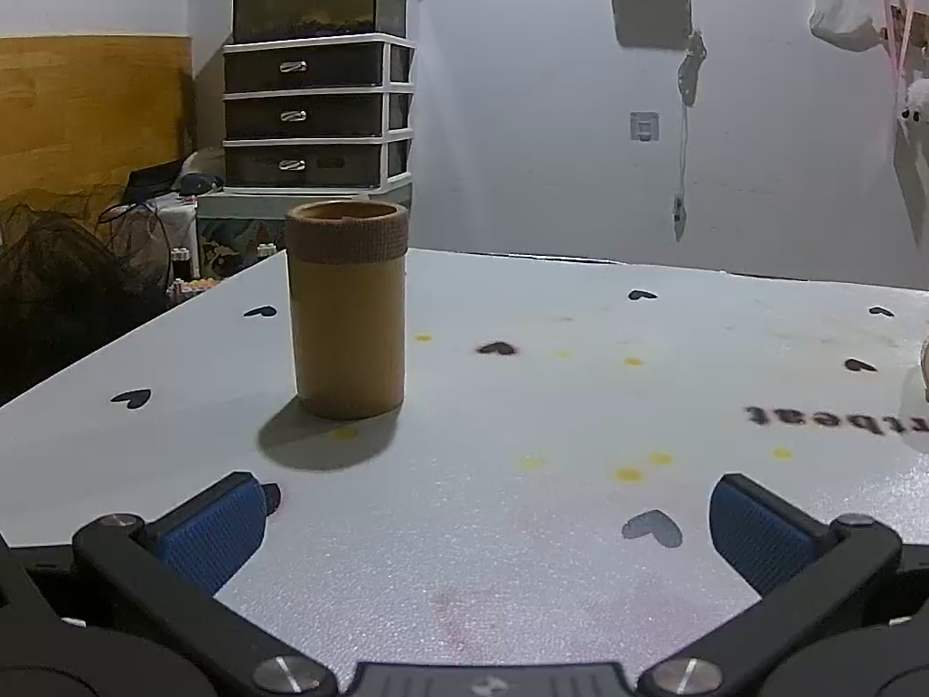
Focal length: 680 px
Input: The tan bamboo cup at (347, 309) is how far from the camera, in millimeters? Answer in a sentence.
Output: Looking through the camera, the tan bamboo cup at (347, 309) is about 370 millimeters away.
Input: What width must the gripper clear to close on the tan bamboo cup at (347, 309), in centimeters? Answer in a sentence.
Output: Edge to edge, the tan bamboo cup at (347, 309) spans 6.7 centimeters.
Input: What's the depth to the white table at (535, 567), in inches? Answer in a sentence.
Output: The white table at (535, 567) is at a depth of 10.6 inches.
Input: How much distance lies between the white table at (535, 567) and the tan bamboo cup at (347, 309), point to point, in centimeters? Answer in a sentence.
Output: The direct distance between the white table at (535, 567) and the tan bamboo cup at (347, 309) works out to 17.8 centimeters.
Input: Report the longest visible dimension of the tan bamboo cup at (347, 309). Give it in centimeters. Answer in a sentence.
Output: Taking its longest dimension, the tan bamboo cup at (347, 309) measures about 13.3 centimeters.
